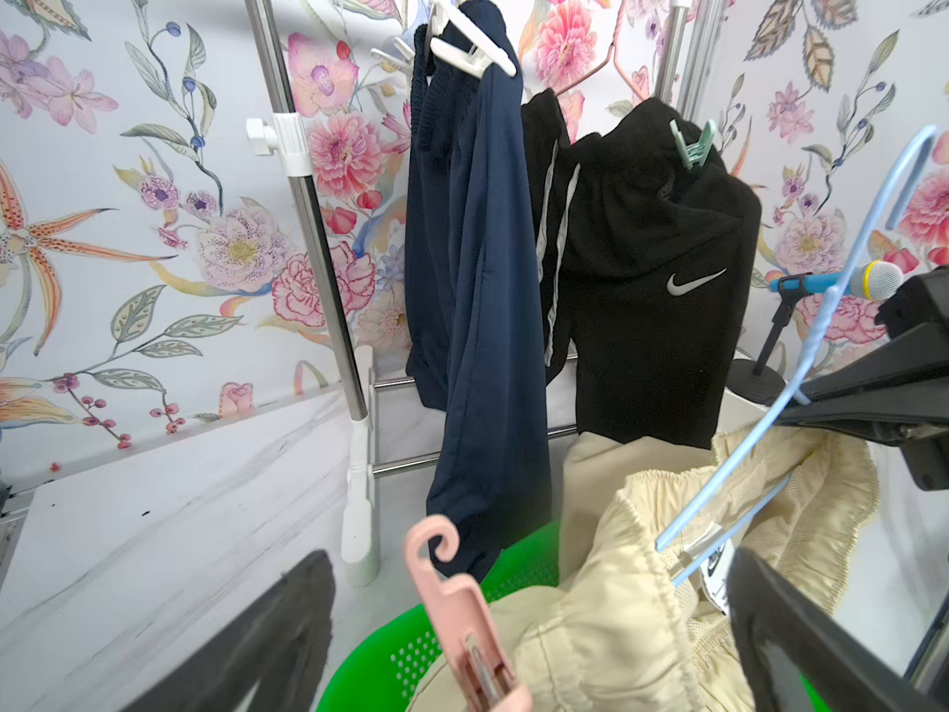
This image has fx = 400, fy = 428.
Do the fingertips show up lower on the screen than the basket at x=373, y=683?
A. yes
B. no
B
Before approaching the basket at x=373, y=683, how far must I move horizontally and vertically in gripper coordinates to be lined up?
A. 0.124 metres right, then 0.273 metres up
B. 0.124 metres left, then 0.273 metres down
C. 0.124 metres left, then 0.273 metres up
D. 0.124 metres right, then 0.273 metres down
B
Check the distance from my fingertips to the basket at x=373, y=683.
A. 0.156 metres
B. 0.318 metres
B
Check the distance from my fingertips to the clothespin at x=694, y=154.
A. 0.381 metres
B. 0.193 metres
A
